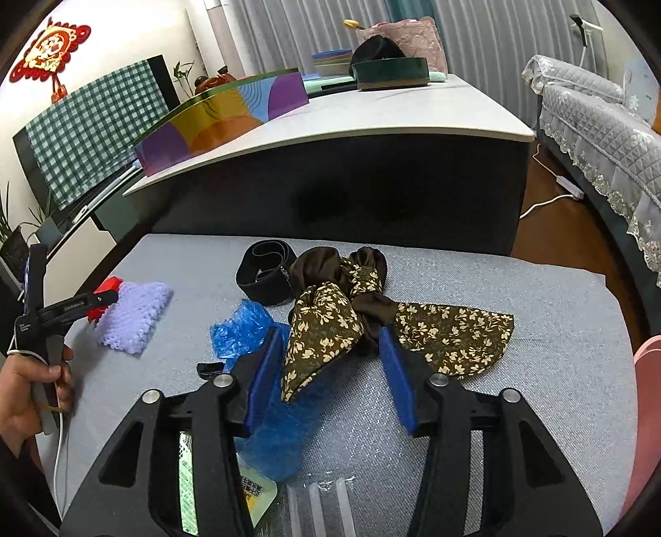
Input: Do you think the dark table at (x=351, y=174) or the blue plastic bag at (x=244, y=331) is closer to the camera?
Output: The blue plastic bag.
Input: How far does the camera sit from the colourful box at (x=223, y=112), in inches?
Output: Around 9.3 in.
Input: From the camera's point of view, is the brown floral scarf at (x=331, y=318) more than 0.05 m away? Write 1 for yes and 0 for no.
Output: 1
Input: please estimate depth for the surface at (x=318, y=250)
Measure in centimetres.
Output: Around 15.5 cm.
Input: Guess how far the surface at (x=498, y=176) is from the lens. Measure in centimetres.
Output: Around 12.9 cm.
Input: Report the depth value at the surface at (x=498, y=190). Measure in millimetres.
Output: Around 136 mm.
